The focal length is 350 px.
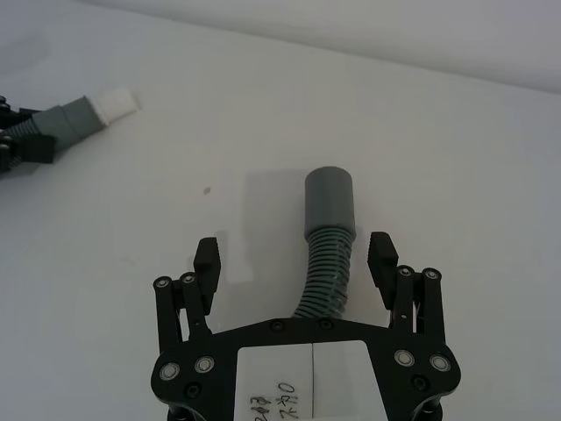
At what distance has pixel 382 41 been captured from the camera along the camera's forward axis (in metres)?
0.28

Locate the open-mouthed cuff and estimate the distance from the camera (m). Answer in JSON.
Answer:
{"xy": [330, 202], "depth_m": 0.166}

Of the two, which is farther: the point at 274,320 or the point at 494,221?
the point at 494,221

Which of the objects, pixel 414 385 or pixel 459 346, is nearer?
pixel 414 385

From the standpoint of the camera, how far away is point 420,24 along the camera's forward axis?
10.04 inches

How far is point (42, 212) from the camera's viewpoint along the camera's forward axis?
0.21 metres

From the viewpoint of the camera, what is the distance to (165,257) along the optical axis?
192 millimetres

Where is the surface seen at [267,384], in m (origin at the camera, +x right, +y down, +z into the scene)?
(-0.004, 0.050, 0.098)

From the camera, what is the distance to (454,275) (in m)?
0.17

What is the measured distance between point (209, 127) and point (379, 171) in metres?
0.12

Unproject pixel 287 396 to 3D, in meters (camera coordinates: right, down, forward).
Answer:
(0.001, 0.052, 0.095)

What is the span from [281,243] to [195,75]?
16.5 centimetres

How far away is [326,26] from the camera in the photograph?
0.28 meters

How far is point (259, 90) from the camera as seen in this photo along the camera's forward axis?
0.839ft

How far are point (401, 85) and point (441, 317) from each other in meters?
0.18

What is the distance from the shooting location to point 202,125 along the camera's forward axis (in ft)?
0.79

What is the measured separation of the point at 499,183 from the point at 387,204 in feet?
0.22
